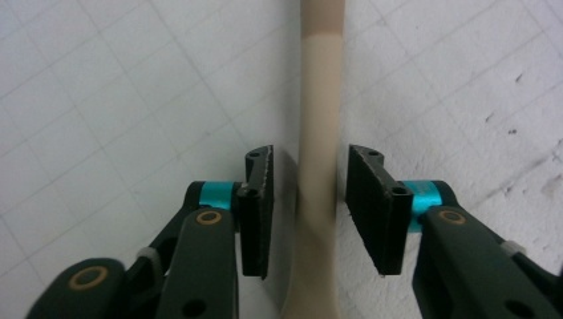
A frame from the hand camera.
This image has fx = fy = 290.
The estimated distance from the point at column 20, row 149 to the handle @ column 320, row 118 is 118 millimeters.
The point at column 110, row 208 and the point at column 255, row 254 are 73 millimeters apart.
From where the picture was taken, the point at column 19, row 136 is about 114 millimeters away.
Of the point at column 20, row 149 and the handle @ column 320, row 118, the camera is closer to the handle @ column 320, row 118.
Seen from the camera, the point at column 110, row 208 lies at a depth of 112 millimeters.
